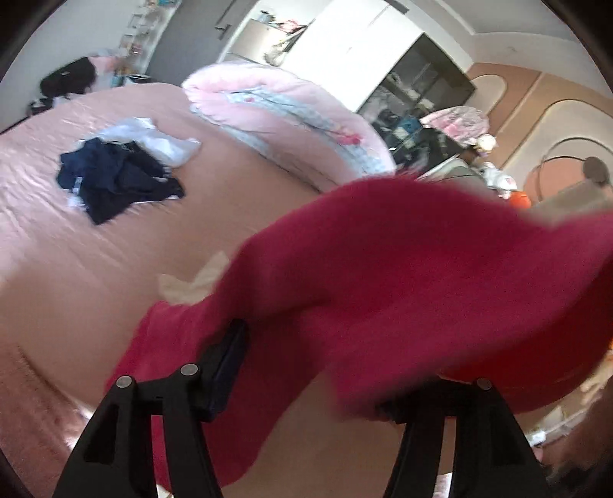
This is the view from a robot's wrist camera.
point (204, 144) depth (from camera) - 26.0 inches
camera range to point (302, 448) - 10.5 inches
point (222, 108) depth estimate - 27.2 inches
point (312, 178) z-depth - 33.4 inches
